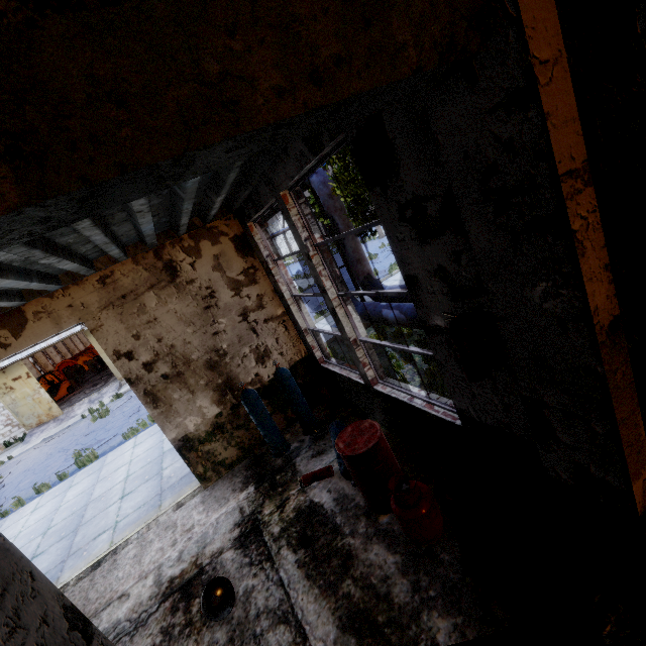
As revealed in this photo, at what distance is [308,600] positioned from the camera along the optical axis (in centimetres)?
364

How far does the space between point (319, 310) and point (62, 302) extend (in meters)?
11.5

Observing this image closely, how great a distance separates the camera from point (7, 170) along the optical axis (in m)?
0.74

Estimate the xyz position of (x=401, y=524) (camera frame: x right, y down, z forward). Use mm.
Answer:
(871, 2243, 3598)

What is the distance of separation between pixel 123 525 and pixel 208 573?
11.4 feet

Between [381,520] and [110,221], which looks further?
[381,520]

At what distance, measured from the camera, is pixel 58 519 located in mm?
8375

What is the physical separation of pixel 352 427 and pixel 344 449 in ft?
1.31

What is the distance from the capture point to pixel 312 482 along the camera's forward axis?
5152 mm

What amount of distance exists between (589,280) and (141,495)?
363 inches

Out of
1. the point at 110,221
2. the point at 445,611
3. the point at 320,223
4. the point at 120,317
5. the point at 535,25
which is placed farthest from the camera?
the point at 320,223

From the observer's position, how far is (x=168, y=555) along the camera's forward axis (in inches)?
207

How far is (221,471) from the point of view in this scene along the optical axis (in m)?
6.57

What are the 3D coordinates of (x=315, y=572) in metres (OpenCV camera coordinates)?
(-0.09, 3.01, 3.89)

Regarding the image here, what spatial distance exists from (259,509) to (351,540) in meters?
1.88

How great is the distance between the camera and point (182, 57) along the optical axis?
841mm

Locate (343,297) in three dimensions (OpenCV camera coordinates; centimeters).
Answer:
(31, -38, 477)

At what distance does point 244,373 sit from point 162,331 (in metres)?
1.76

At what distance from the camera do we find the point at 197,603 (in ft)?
13.9

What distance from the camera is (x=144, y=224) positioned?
3930 millimetres

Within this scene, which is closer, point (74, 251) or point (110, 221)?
point (110, 221)

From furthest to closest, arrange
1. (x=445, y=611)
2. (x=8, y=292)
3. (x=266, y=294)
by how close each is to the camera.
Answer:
(x=266, y=294) → (x=8, y=292) → (x=445, y=611)
